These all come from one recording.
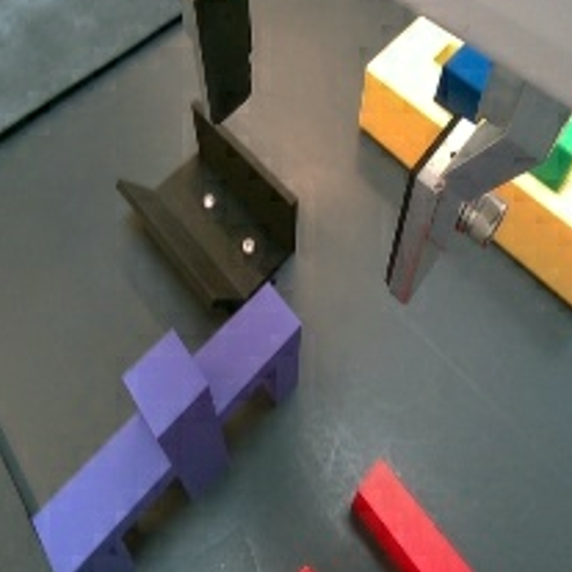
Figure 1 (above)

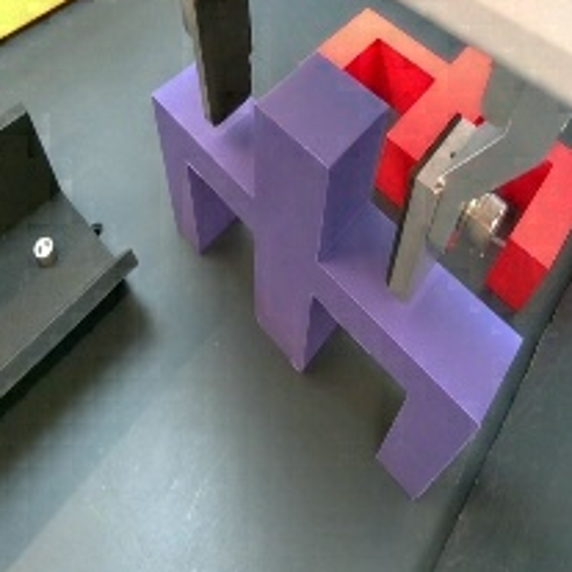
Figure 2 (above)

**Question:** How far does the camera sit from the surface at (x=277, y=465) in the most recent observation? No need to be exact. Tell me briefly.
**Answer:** It's roughly 0.19 metres from the lens.

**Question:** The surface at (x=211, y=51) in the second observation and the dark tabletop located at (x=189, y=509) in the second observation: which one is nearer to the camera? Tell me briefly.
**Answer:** The surface at (x=211, y=51) in the second observation, I think.

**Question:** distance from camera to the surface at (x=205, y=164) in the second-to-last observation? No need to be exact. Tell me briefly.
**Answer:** 0.39 metres.

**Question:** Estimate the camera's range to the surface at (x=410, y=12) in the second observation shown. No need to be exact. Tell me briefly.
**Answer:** That's 0.33 metres.

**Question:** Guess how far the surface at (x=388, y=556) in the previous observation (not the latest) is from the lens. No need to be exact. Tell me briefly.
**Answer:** It's 0.27 metres away.

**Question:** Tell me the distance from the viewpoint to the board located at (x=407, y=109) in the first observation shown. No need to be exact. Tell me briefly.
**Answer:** The board located at (x=407, y=109) in the first observation shown sits about 0.36 metres away.

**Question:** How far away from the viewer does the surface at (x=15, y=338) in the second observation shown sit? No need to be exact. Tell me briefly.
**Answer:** About 0.20 metres.

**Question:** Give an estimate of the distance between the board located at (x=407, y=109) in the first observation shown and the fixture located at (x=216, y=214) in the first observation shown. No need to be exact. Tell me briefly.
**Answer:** I'd say 0.18 metres.

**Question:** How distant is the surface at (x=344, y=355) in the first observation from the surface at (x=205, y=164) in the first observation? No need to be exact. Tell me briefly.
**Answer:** Roughly 0.18 metres in a straight line.

